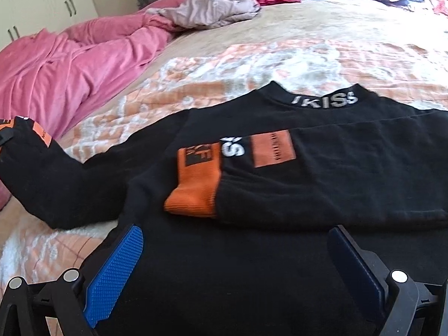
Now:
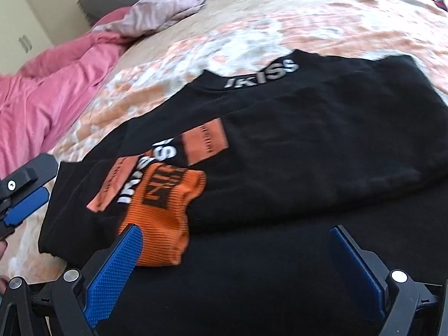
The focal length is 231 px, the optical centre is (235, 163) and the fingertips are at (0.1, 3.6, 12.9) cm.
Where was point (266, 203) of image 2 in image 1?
[329, 215]
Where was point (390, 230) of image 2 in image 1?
[419, 253]
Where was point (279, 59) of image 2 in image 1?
[343, 90]
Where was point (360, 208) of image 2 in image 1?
[399, 233]
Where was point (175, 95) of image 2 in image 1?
[241, 97]
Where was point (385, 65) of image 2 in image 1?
[431, 118]
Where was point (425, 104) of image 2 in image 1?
out of view
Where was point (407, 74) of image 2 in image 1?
[447, 129]
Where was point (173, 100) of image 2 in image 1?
[239, 102]
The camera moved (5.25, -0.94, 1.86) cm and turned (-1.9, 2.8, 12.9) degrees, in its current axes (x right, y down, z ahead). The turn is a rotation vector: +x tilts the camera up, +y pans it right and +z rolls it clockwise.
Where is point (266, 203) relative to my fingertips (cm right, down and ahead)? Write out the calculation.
Match in image 1: (329, 215)
Lens distortion: too large to triangulate
Estimated depth ≈ 15.5 cm
Right of the camera = (x − centre x) × depth ÷ focal length = (266 − 235) × 15.5 ÷ 231 = 2.1 cm
Down from the camera = (y − centre y) × depth ÷ focal length = (203 − 163) × 15.5 ÷ 231 = 2.7 cm
From the fingertips = (right, down, depth) − fingertips = (2.1, 2.7, 15.5) − (0.1, 3.6, 12.9) = (2.0, -0.9, 2.6) cm
Between the fingers? no
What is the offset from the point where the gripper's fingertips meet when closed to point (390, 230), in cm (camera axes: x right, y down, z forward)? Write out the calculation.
Match in image 1: (419, 253)
Lens distortion: too large to triangulate
Estimated depth ≈ 11.4 cm
Right of the camera ≈ 9.6 cm
Down from the camera ≈ 4.1 cm
From the fingertips = (right, down, depth) − fingertips = (9.6, 4.1, 11.4) − (0.1, 3.6, 12.9) = (9.5, 0.5, -1.5) cm
Between the fingers? no
